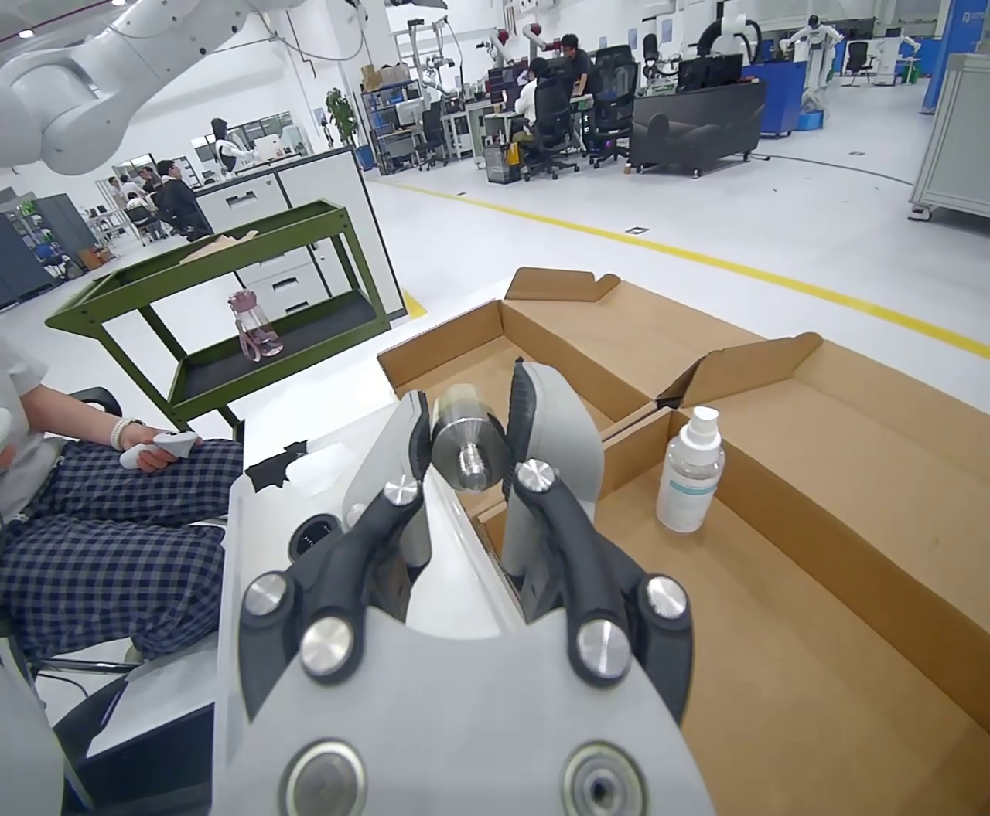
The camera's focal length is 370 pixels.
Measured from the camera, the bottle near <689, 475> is 26.3 centimeters away.
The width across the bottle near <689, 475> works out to 4.0 centimeters.
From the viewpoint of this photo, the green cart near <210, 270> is 84.3 centimeters away.
